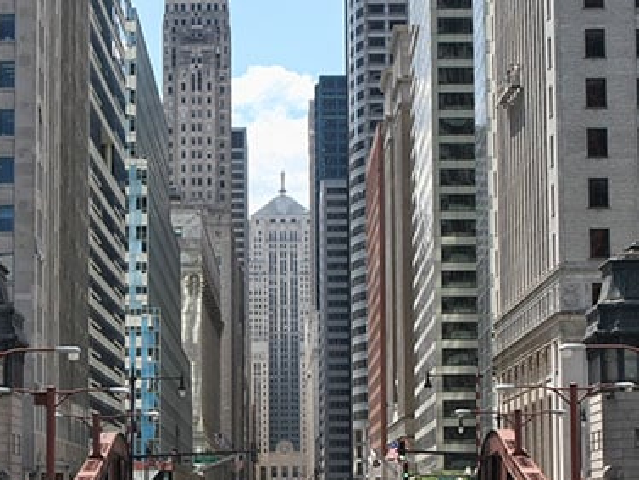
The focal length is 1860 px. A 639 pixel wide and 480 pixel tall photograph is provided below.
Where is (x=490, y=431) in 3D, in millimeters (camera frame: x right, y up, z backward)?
(7332, -8205, -79874)

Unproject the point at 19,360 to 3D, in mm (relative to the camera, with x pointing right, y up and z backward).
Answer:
(-12739, -5110, -78862)

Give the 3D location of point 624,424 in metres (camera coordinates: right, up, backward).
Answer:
(11.80, -7.15, -72.21)

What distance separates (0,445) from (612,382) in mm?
24932

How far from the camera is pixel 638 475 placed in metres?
72.1

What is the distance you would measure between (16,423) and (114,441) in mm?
4264

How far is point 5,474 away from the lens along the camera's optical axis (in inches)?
3017

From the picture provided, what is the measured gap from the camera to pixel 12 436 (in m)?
77.1

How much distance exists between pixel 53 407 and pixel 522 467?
18.2 meters

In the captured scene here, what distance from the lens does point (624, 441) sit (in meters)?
72.3

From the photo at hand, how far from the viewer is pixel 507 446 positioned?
7475cm

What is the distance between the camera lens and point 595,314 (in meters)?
75.3

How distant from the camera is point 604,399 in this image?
238 feet

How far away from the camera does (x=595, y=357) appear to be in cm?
7466

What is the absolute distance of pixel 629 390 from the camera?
71.5 metres
